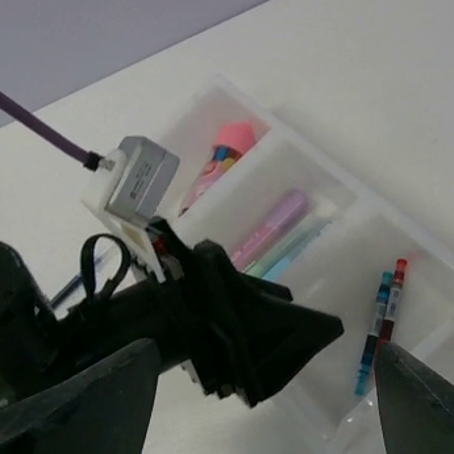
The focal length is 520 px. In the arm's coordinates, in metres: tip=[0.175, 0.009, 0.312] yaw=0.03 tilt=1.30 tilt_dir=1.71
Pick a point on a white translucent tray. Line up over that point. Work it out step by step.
White translucent tray: at (334, 277)
Where the gripper would land: (420, 453)
Offset right in the picture ≈ -0.050 m
Offset up in the picture ≈ 0.138 m
Picture right, in the arm's axes = (cos(yaw), sin(yaw)) = (cos(0.03), sin(0.03)) = (1.000, 0.030)
Picture up, in the arm's axes = (-sin(yaw), cos(yaw)) = (-0.030, 1.000)
Move = offset right * picture right + offset up * picture up = -0.050 * (1.000, 0.030) + 0.138 * (-0.030, 1.000) = (-0.054, 0.137) m
New position = tip + move = (0.175, 0.009) + (-0.054, 0.137) = (0.121, 0.146) m
Length of the move = sqrt((-0.054)^2 + 0.137^2) = 0.147 m
Lined up before moving (within 0.02 m)? 0.147 >= 0.02, so no
